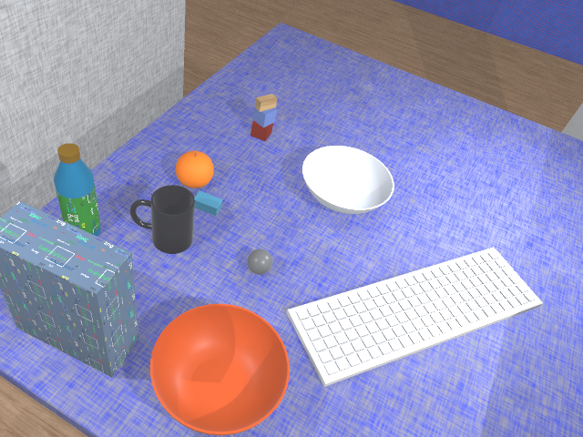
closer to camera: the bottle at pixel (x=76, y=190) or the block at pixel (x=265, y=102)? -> bottle
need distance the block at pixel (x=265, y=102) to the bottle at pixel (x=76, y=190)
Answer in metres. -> 0.441
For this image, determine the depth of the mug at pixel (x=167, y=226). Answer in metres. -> 0.792
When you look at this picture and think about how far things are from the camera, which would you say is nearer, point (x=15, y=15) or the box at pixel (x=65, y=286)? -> box at pixel (x=65, y=286)
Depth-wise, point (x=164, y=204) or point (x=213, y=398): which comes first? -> point (x=213, y=398)
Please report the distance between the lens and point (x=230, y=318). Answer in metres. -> 0.734
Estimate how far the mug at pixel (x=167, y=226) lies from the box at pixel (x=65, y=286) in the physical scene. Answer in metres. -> 0.254
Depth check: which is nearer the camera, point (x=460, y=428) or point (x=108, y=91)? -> point (x=460, y=428)
